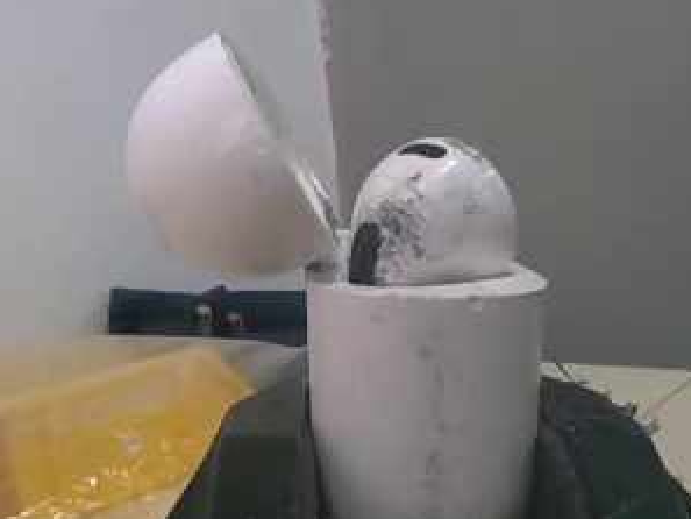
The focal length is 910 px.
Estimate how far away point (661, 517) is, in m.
0.068
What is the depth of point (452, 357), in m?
0.074
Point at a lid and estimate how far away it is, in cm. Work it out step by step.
Position in the image: (226, 192)
Opposite edges: (160, 72), (273, 272)
Size in the image = √((273 - 160)² + (272 - 72)²) = 230 px
Actual size ≈ 2.0 cm
Distance = focal length · actual size / size in the image = 910 · 2.0 / 230 = 7.9 cm
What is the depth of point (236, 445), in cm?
7.7
